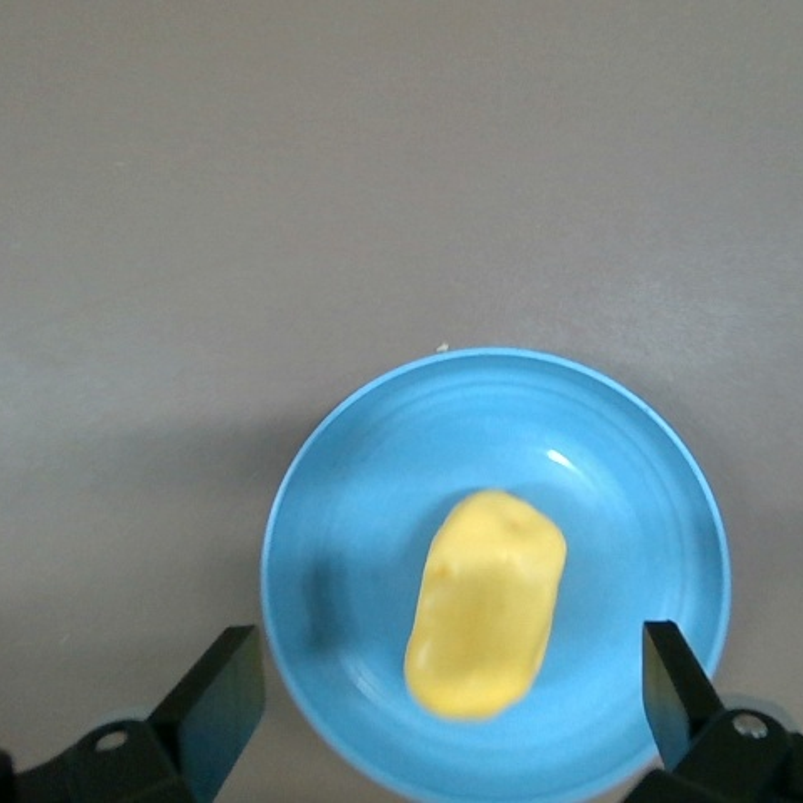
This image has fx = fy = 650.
Relative to my gripper, is the plate located at (534, 425) on the left or the right?
=> right
Moving forward 8 cm along where it's aimed, does the hand stay short of the plate located at (534, 425)? Reply YES or NO.
=> YES
